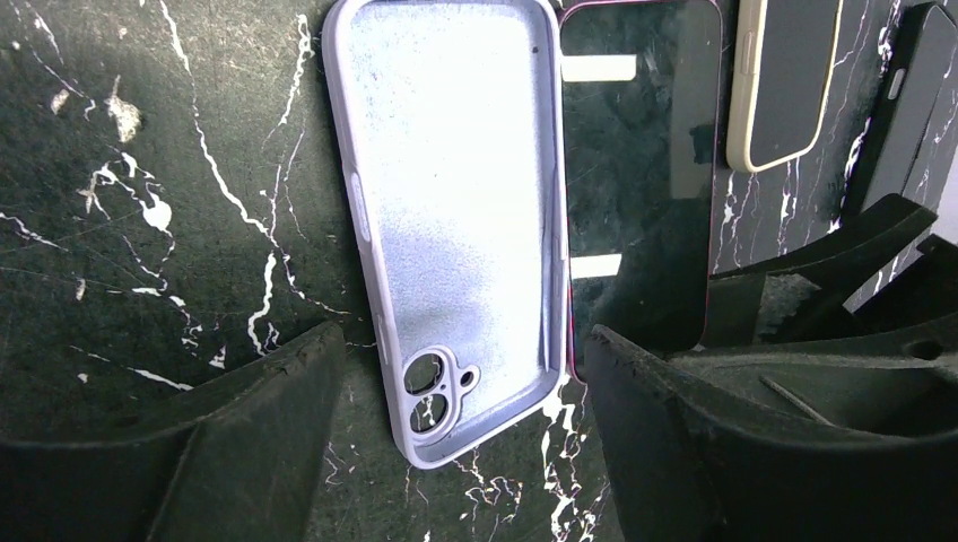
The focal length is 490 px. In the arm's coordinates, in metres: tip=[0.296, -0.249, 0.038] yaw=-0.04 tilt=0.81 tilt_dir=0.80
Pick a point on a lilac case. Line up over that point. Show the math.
Lilac case: at (452, 203)
Where the gripper would land: (431, 314)
Error right in the image ≈ 0.009 m
Error up in the image ≈ 0.037 m
Image right, in the arm's axes = (cos(yaw), sin(yaw)) = (cos(-0.04), sin(-0.04)) = (0.999, -0.040)
Image up, in the arm's axes = (-sin(yaw), cos(yaw)) = (0.040, 0.999)
Move = error right * image right + error up * image up = 0.009 * (0.999, -0.040) + 0.037 * (0.040, 0.999) = (0.010, 0.037) m
Target = tip + move = (0.296, -0.249) + (0.010, 0.037) = (0.306, -0.212) m
Distance to move = sqrt(0.010^2 + 0.037^2) = 0.038 m
Lined up before the move (within 0.02 m)? 0.038 >= 0.02, so no
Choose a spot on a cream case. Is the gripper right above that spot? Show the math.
Cream case: at (786, 80)
Where the gripper would land: (431, 314)
Error right in the image ≈ 0.196 m
Error up in the image ≈ 0.082 m
Image right, in the arm's axes = (cos(yaw), sin(yaw)) = (cos(-0.04), sin(-0.04)) = (0.999, -0.040)
Image up, in the arm's axes = (-sin(yaw), cos(yaw)) = (0.040, 0.999)
Move = error right * image right + error up * image up = 0.196 * (0.999, -0.040) + 0.082 * (0.040, 0.999) = (0.199, 0.074) m
Target = tip + move = (0.296, -0.249) + (0.199, 0.074) = (0.495, -0.175) m
Distance to move = sqrt(0.199^2 + 0.074^2) = 0.212 m
Lined up (within 0.02 m)? 0.212 >= 0.02, so no
